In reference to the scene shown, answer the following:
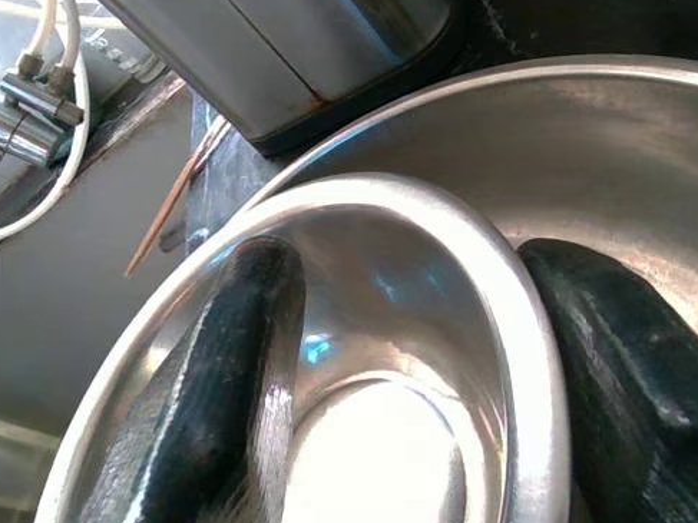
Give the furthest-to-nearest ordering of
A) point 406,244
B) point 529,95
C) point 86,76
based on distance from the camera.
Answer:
point 86,76
point 529,95
point 406,244

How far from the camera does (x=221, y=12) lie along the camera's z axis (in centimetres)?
19.4

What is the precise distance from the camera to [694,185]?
0.369ft

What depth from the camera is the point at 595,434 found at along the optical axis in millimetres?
68

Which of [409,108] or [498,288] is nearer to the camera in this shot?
[498,288]

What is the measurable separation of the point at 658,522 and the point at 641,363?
0.016 meters

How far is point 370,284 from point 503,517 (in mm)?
67

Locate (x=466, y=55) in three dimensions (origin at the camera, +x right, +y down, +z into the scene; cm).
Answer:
(4.4, -7.7, 21.0)

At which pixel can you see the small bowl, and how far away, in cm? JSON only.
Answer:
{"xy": [384, 462], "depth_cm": 12.7}

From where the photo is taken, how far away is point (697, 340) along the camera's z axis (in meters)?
0.064

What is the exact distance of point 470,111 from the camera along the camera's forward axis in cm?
14.0

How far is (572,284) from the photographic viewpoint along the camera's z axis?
0.075 meters

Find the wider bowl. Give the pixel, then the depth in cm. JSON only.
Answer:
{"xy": [644, 162], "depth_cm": 11.9}

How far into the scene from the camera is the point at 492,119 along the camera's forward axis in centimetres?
13.8

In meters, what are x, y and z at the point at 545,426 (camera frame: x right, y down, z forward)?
(0.023, 0.019, 0.068)

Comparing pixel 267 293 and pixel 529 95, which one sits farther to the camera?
pixel 529 95

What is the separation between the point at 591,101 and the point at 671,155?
2.0cm

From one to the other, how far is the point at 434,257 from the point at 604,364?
0.040m

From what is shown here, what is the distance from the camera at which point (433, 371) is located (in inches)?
4.97
